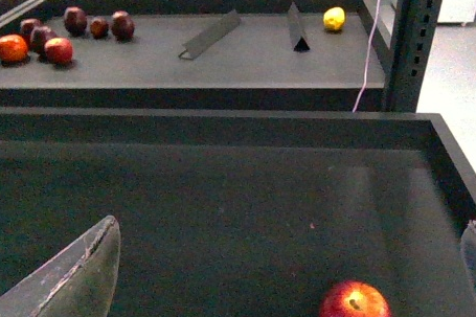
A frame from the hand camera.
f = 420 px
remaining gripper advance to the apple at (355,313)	8.6 in
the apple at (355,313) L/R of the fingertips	Right
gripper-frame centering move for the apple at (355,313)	Right by 3.8 in, down by 12.3 in
